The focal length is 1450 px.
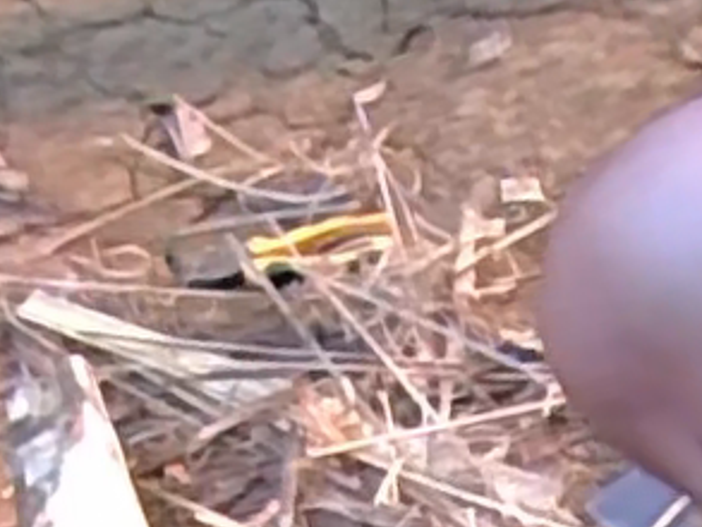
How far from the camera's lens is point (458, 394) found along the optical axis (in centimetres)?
90.4

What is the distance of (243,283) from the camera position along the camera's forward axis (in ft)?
3.370

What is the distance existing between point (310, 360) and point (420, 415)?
91 mm

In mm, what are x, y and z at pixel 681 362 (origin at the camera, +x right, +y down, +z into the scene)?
(93, 28, 414)

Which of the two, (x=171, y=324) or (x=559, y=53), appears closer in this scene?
(x=171, y=324)

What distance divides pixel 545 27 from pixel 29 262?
1.610 feet

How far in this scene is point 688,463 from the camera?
0.448 metres

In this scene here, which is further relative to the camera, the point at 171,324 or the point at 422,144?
the point at 422,144

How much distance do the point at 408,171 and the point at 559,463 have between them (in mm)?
342

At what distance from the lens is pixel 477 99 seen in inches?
46.32

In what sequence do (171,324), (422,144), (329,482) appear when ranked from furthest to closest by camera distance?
(422,144), (171,324), (329,482)

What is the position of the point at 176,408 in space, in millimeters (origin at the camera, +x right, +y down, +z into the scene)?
(-114, 94, 936)

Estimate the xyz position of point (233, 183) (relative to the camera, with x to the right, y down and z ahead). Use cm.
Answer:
(-9.3, -6.3, 114.8)

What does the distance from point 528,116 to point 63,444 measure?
1.718 feet

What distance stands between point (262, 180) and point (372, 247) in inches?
6.24

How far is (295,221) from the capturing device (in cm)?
106.4

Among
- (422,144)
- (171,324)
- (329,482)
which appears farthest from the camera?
(422,144)

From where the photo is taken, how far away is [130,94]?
1280 millimetres

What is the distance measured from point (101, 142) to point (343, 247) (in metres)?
0.292

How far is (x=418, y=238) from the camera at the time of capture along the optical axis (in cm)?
100.7

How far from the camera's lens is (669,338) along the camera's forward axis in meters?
0.409

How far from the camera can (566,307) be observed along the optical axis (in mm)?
439
